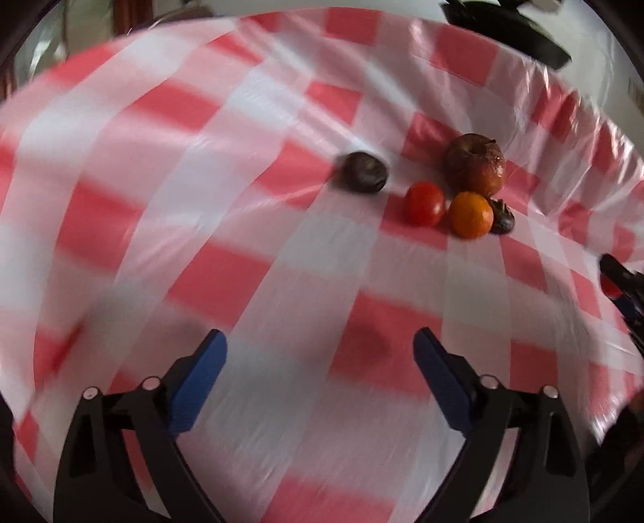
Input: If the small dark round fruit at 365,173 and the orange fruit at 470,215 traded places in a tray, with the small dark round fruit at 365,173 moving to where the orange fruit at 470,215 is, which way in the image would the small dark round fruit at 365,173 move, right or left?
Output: right
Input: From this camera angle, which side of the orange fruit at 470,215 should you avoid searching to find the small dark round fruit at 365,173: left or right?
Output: right
